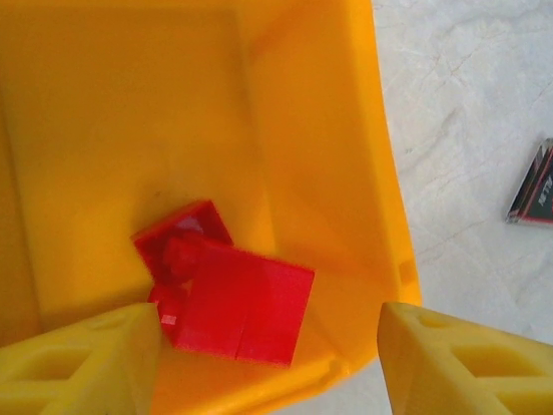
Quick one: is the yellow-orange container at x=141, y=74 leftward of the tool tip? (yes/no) yes
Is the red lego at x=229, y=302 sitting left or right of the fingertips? left
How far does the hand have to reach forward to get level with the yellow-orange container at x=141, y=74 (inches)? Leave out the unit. 3.7
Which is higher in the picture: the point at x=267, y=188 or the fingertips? the point at x=267, y=188
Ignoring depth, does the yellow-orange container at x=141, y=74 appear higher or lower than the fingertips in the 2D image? higher
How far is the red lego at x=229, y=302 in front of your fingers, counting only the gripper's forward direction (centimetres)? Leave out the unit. 2.2
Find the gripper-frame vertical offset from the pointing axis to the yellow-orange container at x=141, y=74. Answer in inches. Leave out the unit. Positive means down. -1.5
